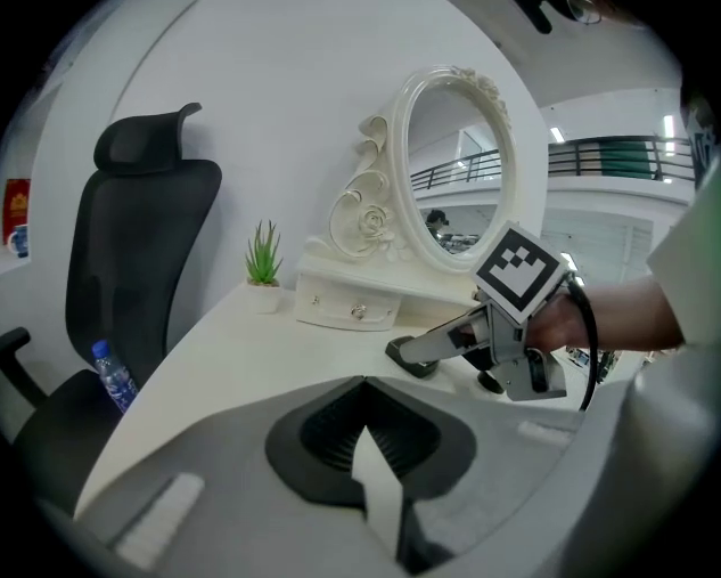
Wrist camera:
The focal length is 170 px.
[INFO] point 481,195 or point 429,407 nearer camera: Point 429,407.
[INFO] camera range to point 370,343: 25 cm.
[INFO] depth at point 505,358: 12 cm.
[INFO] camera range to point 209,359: 13 cm.
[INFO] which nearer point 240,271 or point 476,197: Point 240,271.
